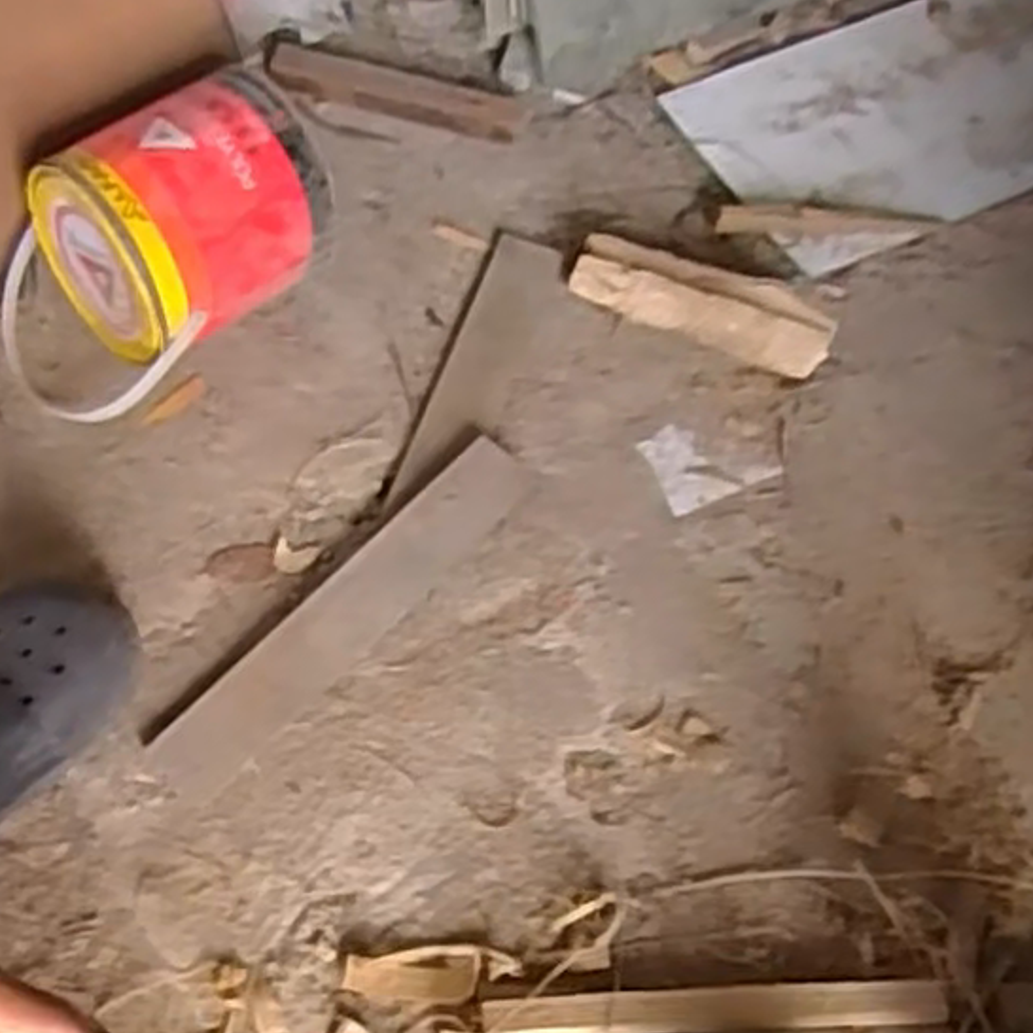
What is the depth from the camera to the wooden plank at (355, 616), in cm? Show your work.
Edge pixels: (166, 785), (515, 461)
Real span across the line of sight ≈ 31.8 cm
Span in pixels = √((515 − 166)² + (785 − 461)²) = 476 px
Focal length ≈ 1260 px
Depth = focal length × real span / span in pixels = 1260 × 31.8 / 476 = 84.2 cm
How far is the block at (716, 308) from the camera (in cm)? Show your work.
Edge pixels: (574, 256), (829, 356)
Real span across the line of sight ≈ 20.9 cm
Span in pixels = √((829 − 574)² + (356 − 256)²) = 274 px
Depth = focal length × real span / span in pixels = 1260 × 20.9 / 274 = 96.1 cm
